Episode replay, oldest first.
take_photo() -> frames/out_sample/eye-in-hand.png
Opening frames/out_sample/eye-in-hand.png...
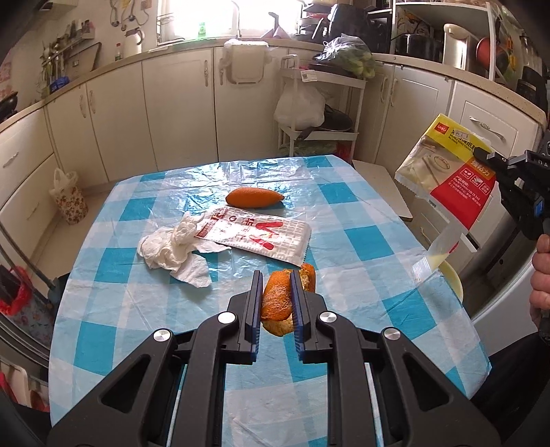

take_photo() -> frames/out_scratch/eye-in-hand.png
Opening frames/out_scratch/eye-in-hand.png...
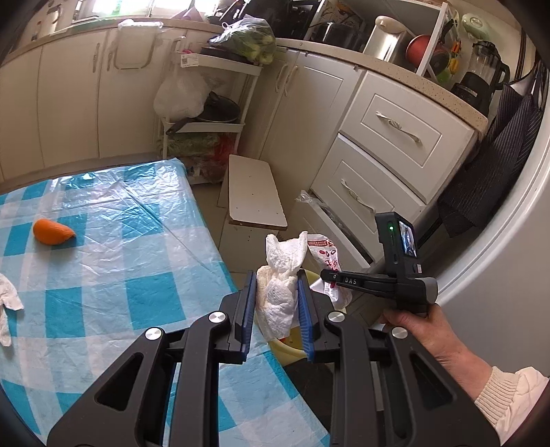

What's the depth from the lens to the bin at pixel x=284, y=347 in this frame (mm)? about 346 mm
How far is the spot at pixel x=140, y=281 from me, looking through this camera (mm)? about 185 mm
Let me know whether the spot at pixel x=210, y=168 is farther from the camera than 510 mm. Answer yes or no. yes
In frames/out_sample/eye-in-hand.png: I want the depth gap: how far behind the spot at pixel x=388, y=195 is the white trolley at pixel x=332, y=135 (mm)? about 236 mm
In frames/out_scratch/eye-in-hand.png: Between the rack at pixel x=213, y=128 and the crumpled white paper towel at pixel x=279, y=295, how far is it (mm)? about 862 mm
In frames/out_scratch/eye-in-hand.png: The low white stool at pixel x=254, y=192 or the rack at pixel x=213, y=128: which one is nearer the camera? the low white stool
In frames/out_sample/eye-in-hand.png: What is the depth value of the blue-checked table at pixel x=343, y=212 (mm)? about 307 mm
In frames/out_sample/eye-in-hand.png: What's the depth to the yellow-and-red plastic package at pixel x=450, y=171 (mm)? about 152 mm
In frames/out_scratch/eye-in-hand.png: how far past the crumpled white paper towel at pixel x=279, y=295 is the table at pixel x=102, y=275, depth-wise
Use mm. about 66 mm
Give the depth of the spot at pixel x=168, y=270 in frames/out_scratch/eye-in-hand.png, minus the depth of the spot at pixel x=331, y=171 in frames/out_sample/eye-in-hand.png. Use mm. -185 mm
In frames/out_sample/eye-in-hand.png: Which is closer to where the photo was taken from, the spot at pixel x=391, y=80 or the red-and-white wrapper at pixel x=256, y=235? the red-and-white wrapper at pixel x=256, y=235
